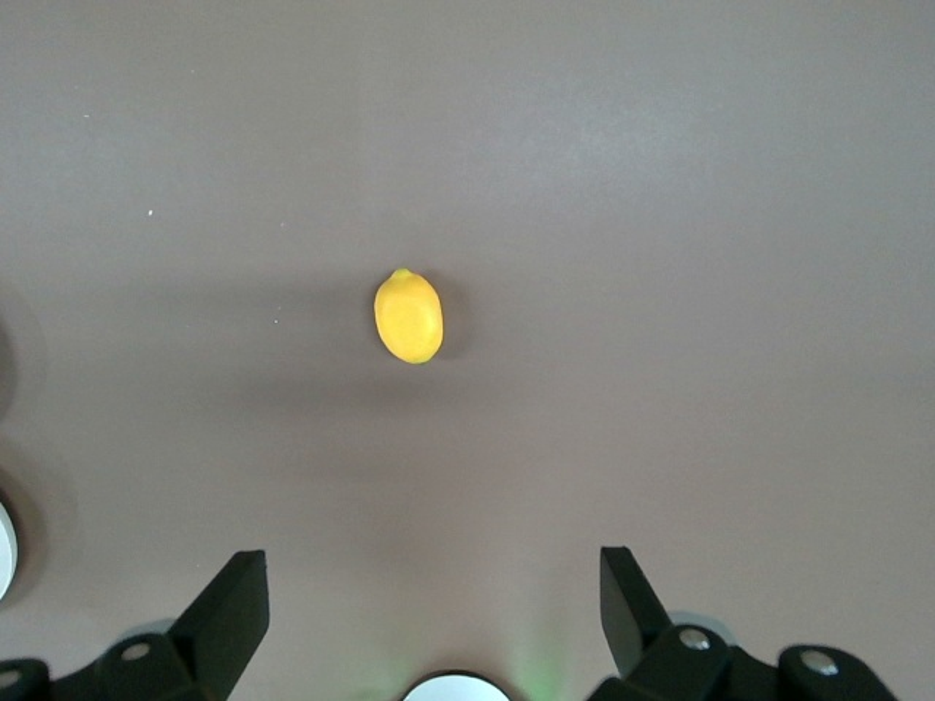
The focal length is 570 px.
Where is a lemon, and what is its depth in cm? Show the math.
Location: (409, 314)
Edge pixels: (405, 268), (412, 365)
Size in pixels = sqrt((412 - 405)**2 + (365 - 268)**2) = 97 px
Real size ~ 9.0 cm
Distance = focal length * real size / size in pixels = 570 * 9.0 / 97 = 52.9 cm
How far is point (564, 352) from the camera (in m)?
0.57
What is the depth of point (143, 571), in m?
0.66
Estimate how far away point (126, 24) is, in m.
0.51
